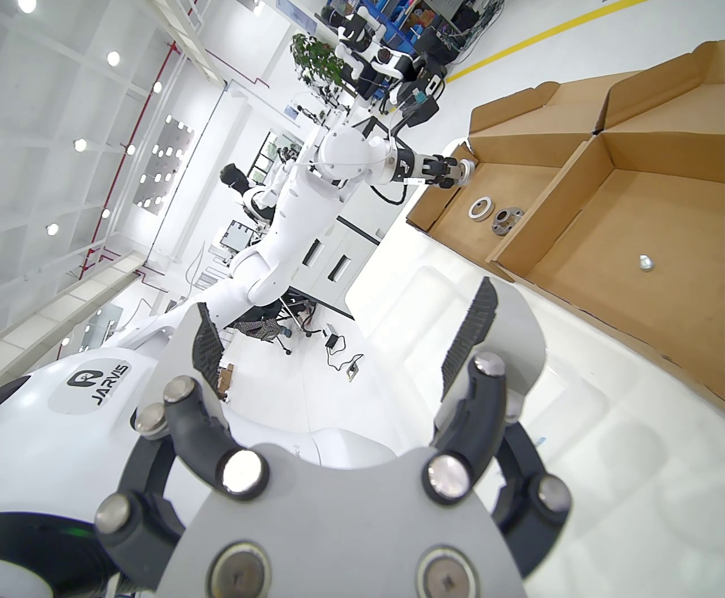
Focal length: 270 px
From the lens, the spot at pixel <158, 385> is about 82 millimeters away.
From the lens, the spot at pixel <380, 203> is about 1047 millimeters away.
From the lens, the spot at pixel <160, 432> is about 73 millimeters away.
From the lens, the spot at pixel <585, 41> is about 1405 millimeters away.
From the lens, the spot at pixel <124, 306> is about 5069 millimeters away.
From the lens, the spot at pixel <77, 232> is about 4245 millimeters away.
